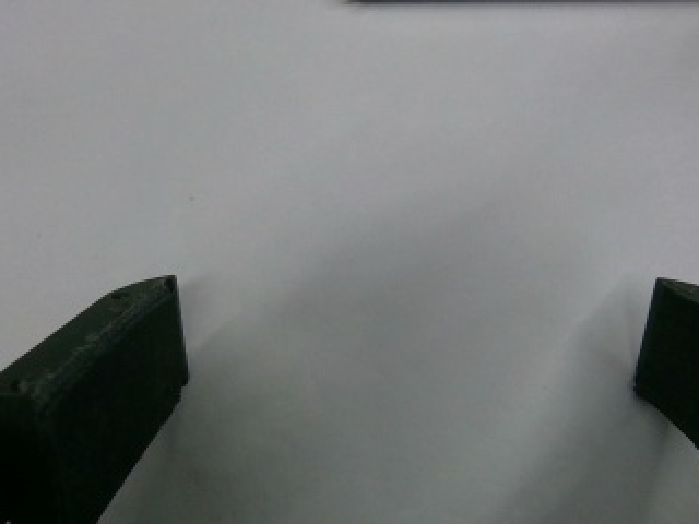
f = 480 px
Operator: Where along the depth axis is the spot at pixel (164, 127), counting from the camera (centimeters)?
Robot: 13.0 cm
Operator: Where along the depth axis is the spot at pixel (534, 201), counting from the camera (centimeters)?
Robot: 11.5 cm
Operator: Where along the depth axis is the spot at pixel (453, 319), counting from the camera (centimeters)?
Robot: 10.3 cm
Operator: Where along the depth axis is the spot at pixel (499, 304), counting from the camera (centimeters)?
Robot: 10.4 cm
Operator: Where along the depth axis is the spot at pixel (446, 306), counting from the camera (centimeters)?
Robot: 10.4 cm
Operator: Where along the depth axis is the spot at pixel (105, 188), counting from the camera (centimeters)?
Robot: 12.2 cm
